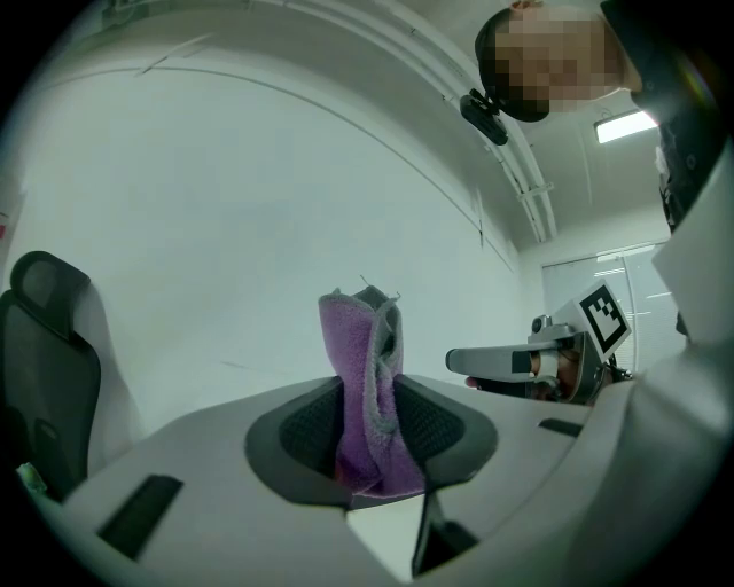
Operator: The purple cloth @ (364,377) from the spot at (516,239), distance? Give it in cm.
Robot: 309.4
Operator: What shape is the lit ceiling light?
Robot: The lit ceiling light is rectangular.
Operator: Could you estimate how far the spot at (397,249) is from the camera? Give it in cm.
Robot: 70.2
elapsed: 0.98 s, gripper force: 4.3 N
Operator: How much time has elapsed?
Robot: The elapsed time is 0.98 s.
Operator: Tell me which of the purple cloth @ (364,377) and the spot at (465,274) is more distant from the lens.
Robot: spot at (465,274)
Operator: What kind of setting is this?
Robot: It is an indoor room with white walls and pipes along the ceiling.
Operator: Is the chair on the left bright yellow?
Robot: No, the chair on the left is black.
